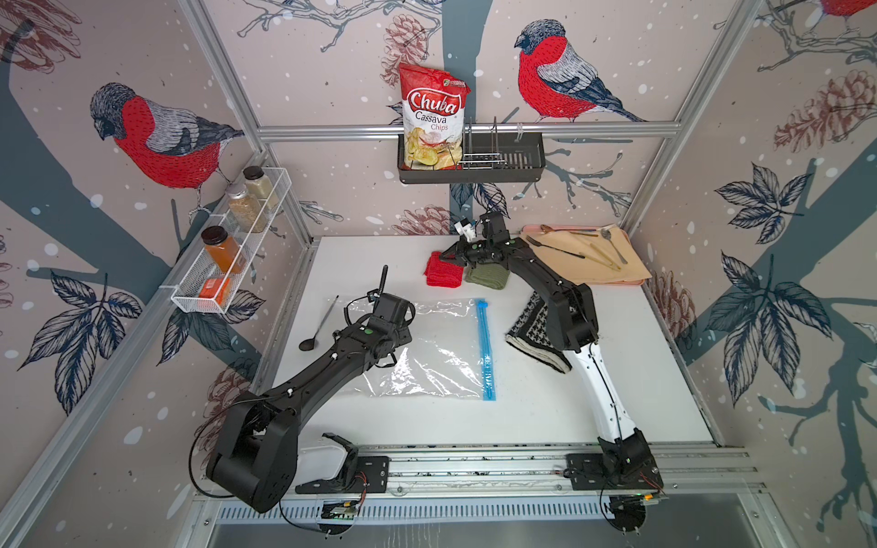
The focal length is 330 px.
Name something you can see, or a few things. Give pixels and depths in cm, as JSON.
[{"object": "beige tongs", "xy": [612, 263], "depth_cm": 114.5}, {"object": "pink tray", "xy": [540, 228], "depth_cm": 125.0}, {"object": "gold spoon", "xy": [545, 228], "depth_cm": 124.7}, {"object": "silver spoon", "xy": [605, 233], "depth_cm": 122.8}]
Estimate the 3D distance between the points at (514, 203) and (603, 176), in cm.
30.9
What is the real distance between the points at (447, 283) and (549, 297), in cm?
45.1
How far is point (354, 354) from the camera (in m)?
0.567
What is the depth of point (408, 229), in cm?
126.9
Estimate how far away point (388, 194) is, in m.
1.152
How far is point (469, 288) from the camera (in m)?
1.085
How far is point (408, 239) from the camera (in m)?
1.288
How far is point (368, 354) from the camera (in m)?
0.587
